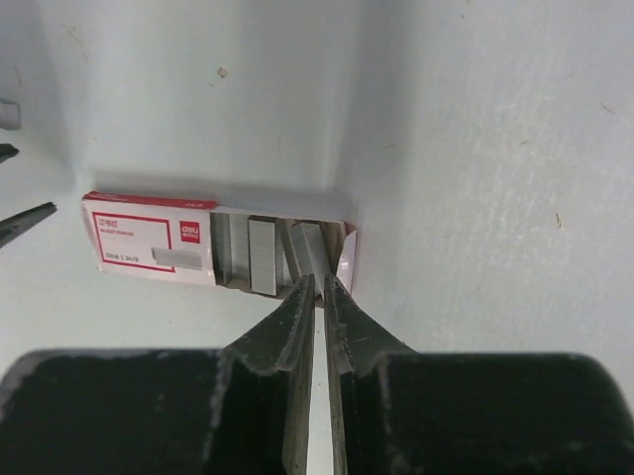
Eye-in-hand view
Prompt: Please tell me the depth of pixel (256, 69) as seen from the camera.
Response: 14.6 centimeters

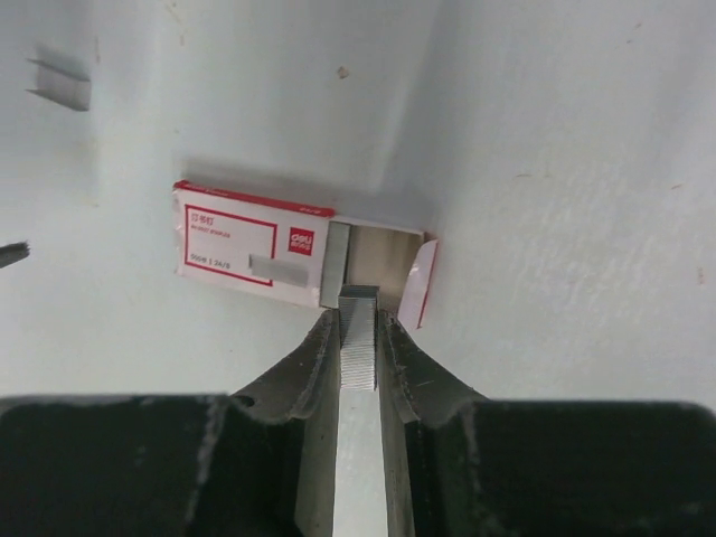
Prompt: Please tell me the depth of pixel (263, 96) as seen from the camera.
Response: 16.1 centimeters

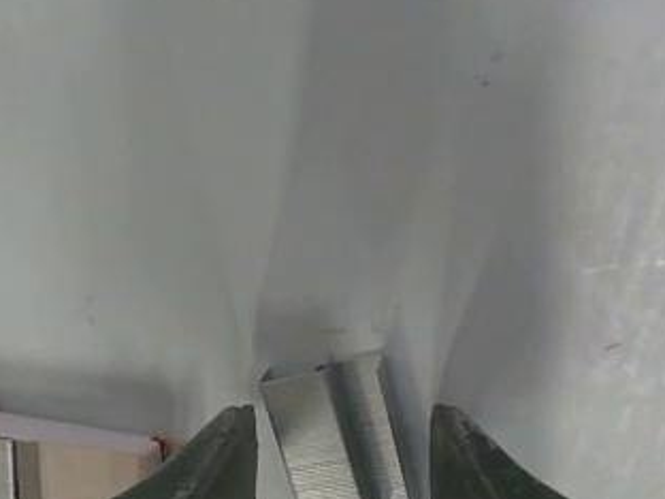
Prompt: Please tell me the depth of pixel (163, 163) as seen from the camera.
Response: 14.2 centimeters

